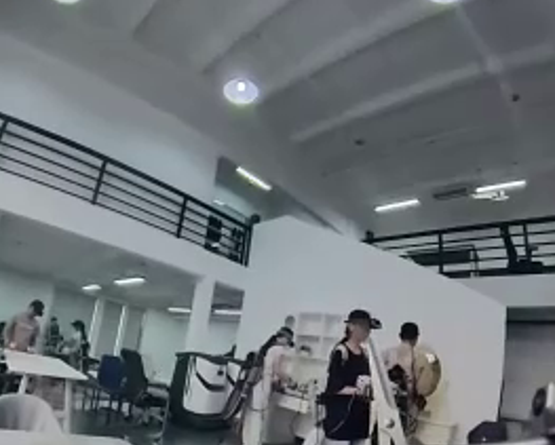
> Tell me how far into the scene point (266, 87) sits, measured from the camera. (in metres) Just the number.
5.812
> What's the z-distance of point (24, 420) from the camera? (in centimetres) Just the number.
79.1
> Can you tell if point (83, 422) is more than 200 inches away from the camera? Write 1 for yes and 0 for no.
0
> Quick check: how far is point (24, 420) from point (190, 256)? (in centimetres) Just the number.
386.3
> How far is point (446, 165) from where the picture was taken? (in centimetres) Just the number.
708.2
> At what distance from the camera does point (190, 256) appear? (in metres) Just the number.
4.630
